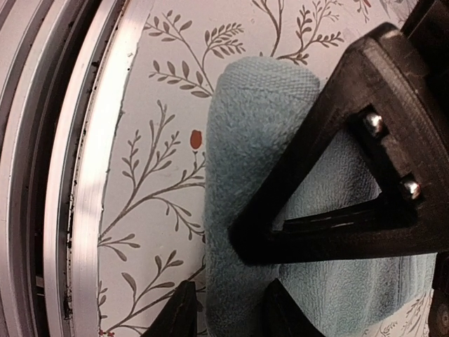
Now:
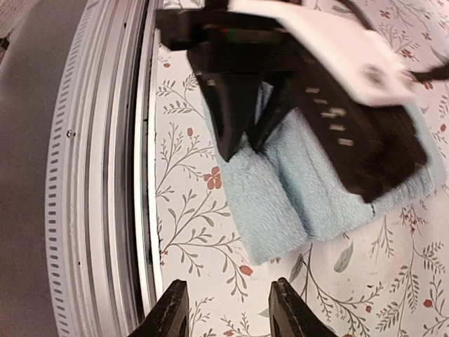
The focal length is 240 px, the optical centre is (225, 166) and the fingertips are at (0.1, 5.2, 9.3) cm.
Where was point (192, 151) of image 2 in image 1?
[192, 180]
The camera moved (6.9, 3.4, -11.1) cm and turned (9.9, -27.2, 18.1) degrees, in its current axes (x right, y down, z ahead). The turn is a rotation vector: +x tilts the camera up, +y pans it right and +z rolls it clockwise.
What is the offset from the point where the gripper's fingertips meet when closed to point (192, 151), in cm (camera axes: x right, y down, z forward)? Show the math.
Match in image 1: (192, 180)
Lens distortion: small
With the camera's turn undone = (192, 180) rotated by (-9.9, 27.2, -18.1) degrees = (322, 216)
Disparity in x = 322 - 192 = 130 px
Pixels from centre = 322 - 225 = 97 px
Depth = (focal length * move right - pixels from centre * move ahead) / disparity = (240 * 6.9 - 97 * (-11.1)) / 130 = (1656 - (-1076.7)) / 130 = 2732.7 / 130 = 21.0 cm
Right of the camera = (x - centre x) * depth / focal length = (192 - 225) * 21.0 / 240 = -2.9 cm
Down from the camera = (y - centre y) * depth / focal length = (151 - 166) * 21.0 / 240 = -1.3 cm
From the fingertips = (right, down, depth) - fingertips = (-2.9, -1.3, 21.0) - (0.1, 5.2, 9.3) = (-3.0, -6.5, 11.7) cm
Is that point where the fingertips would close? no
